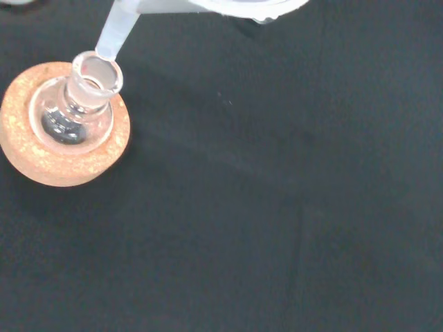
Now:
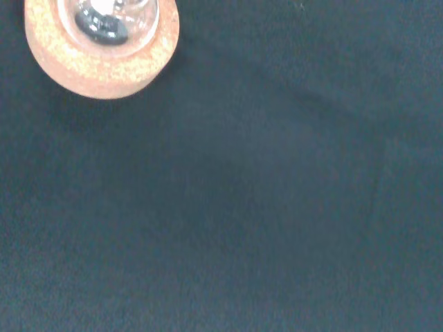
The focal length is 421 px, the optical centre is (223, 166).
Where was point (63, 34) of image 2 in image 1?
[33, 137]
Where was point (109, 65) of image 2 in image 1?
[71, 161]
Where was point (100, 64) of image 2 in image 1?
[63, 161]
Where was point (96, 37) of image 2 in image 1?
[61, 139]
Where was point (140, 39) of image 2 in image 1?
[98, 139]
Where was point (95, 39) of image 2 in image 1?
[60, 140]
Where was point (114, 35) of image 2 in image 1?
[76, 137]
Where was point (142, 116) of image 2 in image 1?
[98, 199]
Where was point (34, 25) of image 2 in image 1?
[8, 131]
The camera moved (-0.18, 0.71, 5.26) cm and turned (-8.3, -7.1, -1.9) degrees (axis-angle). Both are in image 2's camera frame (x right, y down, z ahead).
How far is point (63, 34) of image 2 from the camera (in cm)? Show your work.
Match in image 1: (33, 137)
Lens distortion: small
Corrected for the turn = (33, 137) rotated by (8.3, 7.1, 1.9) degrees = (92, 72)
Disparity in y = 72 − 34 = 38 px
Pixels from centre = 72 − 166 = -94 px
Depth = (focal length × move down − pixels from centre × move ahead) / disparity = (421 × 0.71 − (-94) × 5.26) / 38 = (298.91 − (-494.44)) / 38 = 793.35 / 38 = 20.9 cm
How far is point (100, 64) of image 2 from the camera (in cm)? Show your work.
Match in image 1: (63, 161)
Lens distortion: small
Corrected for the turn = (63, 161) rotated by (8.3, 7.1, 1.9) degrees = (120, 96)
Disparity in y = 96 − 64 = 32 px
Pixels from centre = 96 − 166 = -70 px
Depth = (focal length × move down − pixels from centre × move ahead) / disparity = (421 × 0.71 − (-70) × 5.26) / 32 = (298.91 − (-368.2)) / 32 = 667.11 / 32 = 20.8 cm
